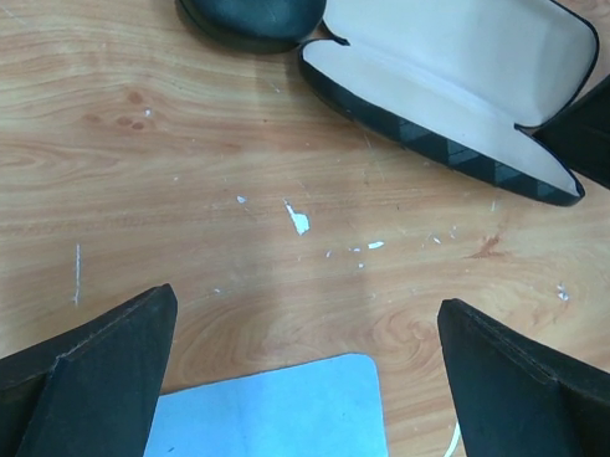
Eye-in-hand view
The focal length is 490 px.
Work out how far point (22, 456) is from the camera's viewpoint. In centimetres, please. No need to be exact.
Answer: 7 centimetres
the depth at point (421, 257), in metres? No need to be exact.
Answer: 0.25 metres
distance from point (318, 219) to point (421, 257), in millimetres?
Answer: 61 millimetres
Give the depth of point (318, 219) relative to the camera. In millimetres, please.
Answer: 225 millimetres
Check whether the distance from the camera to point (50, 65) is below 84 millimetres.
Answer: no
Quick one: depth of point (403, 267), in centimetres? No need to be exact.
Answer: 24 centimetres
